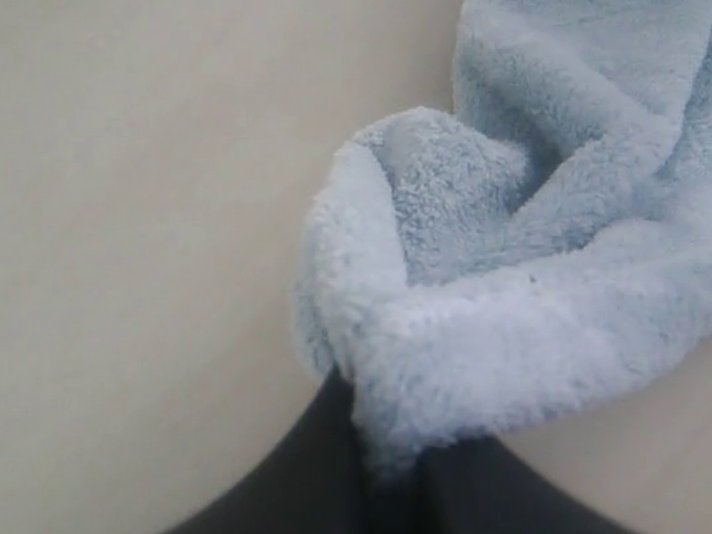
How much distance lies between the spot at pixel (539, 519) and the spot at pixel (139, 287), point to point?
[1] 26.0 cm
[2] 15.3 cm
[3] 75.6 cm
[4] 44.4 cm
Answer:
[1] 26.0 cm
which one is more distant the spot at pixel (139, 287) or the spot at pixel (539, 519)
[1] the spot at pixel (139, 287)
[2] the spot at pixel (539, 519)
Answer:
[1] the spot at pixel (139, 287)
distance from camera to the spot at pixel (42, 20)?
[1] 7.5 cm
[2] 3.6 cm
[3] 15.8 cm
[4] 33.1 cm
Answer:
[4] 33.1 cm
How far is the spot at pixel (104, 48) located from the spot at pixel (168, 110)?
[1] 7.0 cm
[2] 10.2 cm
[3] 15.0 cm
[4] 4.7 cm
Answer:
[4] 4.7 cm
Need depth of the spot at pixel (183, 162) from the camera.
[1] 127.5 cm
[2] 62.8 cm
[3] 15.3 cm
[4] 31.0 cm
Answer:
[4] 31.0 cm
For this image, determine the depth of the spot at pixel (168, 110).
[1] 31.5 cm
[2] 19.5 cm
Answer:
[1] 31.5 cm
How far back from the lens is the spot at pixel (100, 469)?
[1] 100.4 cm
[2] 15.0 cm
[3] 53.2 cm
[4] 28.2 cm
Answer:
[4] 28.2 cm
